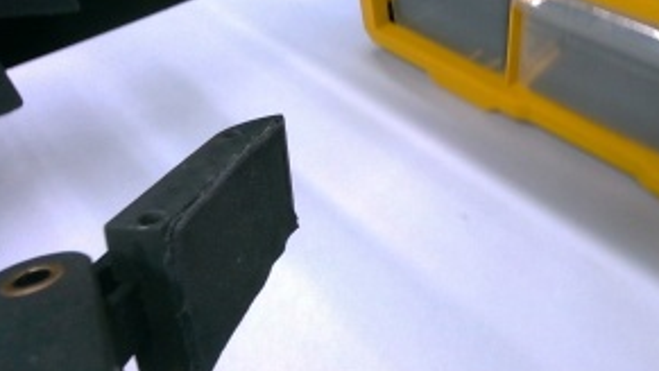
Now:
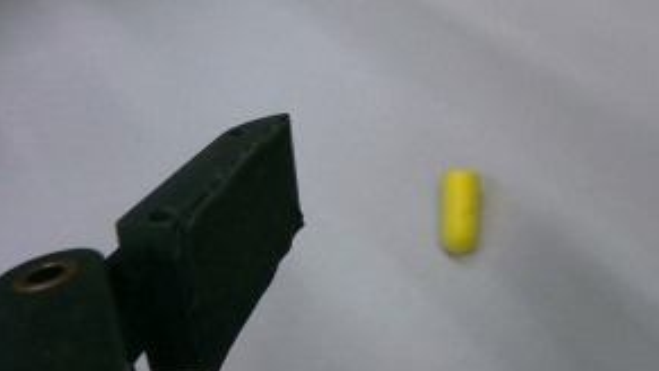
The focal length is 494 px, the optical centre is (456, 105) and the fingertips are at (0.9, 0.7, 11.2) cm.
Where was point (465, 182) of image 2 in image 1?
out of view
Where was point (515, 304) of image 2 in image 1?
out of view
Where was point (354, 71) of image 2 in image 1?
[303, 298]
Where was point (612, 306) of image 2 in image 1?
out of view
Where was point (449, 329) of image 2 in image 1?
out of view
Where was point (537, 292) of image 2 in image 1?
out of view
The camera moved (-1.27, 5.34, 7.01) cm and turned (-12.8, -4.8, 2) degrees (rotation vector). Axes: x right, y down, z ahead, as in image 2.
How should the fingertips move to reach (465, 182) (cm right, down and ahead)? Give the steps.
Same point in image 1: out of view, so can't triangulate
Depth by eye ≈ 15.4 cm
Right of the camera = (x − centre x) × depth ÷ focal length = (465 − 456) × 15.4 ÷ 494 = 0.3 cm
Down from the camera = (y − centre y) × depth ÷ focal length = (182 − 105) × 15.4 ÷ 494 = 2.4 cm
From the fingertips = (right, down, depth) − fingertips = (0.3, 2.4, 15.4) − (0.9, 0.7, 11.2) = (-0.6, 1.7, 4.2) cm
Between the fingers? no
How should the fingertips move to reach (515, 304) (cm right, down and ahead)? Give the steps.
Same point in image 1: out of view, so can't triangulate
Depth by eye ≈ 13.9 cm
Right of the camera = (x − centre x) × depth ÷ focal length = (515 − 456) × 13.9 ÷ 494 = 1.7 cm
Down from the camera = (y − centre y) × depth ÷ focal length = (304 − 105) × 13.9 ÷ 494 = 5.6 cm
From the fingertips = (right, down, depth) − fingertips = (1.7, 5.6, 13.9) − (0.9, 0.7, 11.2) = (0.8, 4.9, 2.7) cm
Between the fingers? no
